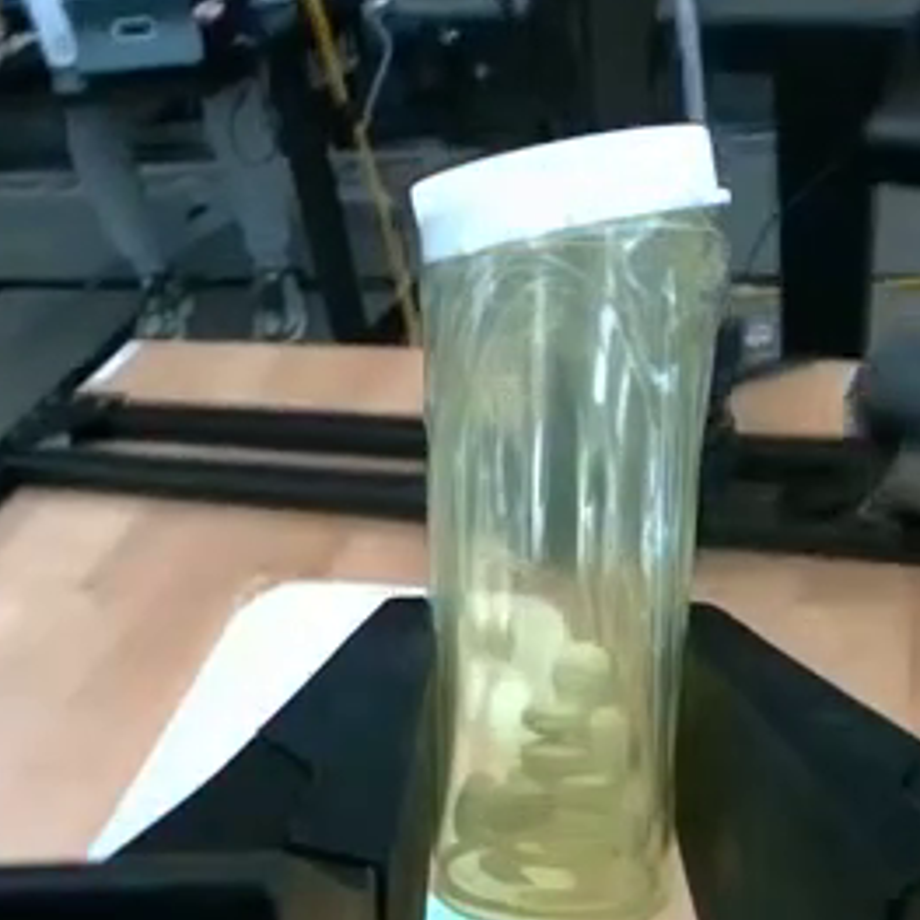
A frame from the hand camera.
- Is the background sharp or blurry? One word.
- Blurry
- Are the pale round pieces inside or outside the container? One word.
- Inside
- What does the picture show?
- A clear, yellowish-green container with a white lid and some pale round pieces inside is between two black gripper fingers, with a wood-look surface and a person's legs in the background.
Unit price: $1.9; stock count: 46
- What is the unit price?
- $1.9 per unit
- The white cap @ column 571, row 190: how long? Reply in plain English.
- Tip to tip, the white cap @ column 571, row 190 measures about 2.5 cm.
